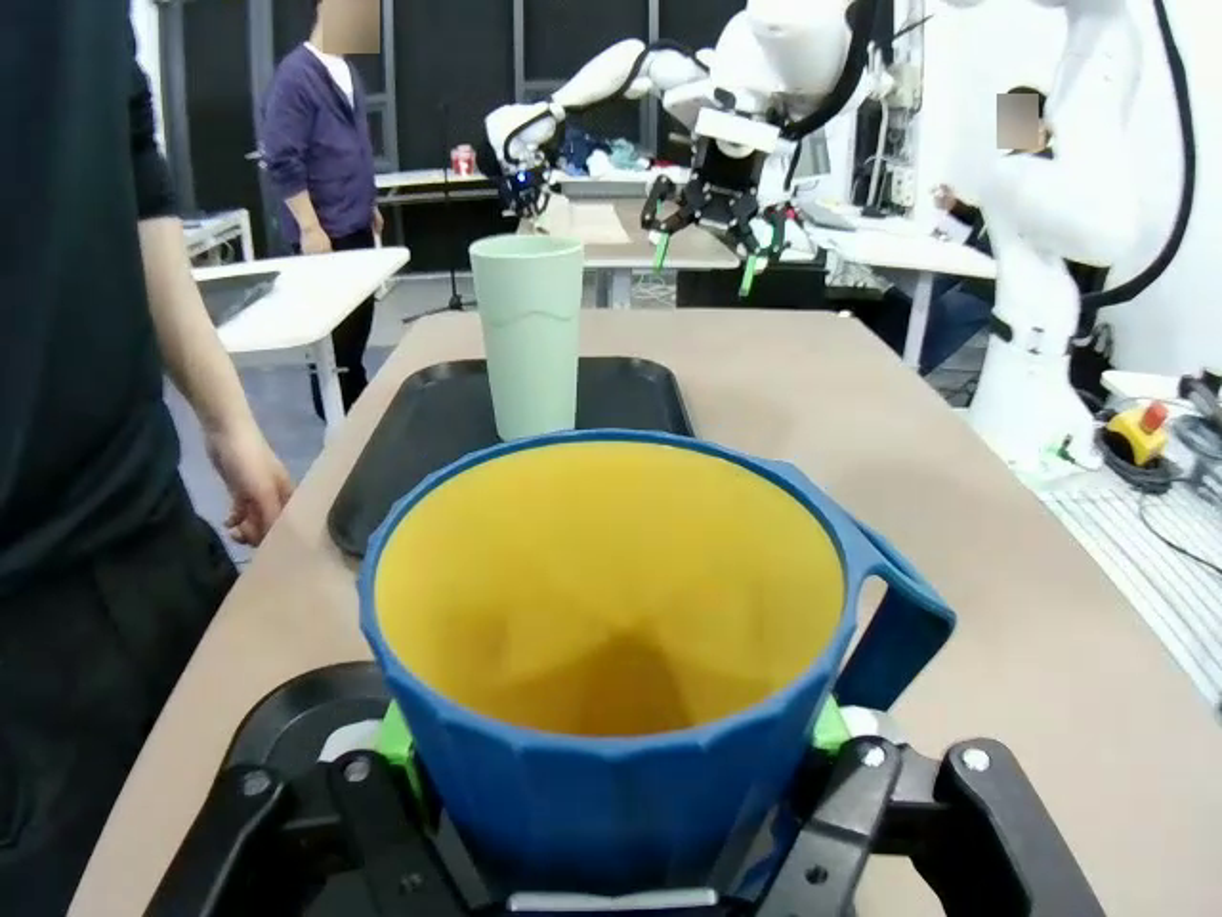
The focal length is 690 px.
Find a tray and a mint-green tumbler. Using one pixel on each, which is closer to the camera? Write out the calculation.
Tray: pixel (440, 421), depth ~ 58.4 cm
Mint-green tumbler: pixel (527, 276), depth ~ 47.8 cm
Comparison: 47.8 < 58.4
Answer: mint-green tumbler
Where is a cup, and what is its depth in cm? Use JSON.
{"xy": [608, 616], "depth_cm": 14.7}
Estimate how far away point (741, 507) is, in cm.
12.5
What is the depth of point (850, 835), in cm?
7.8
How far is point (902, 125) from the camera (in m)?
4.046
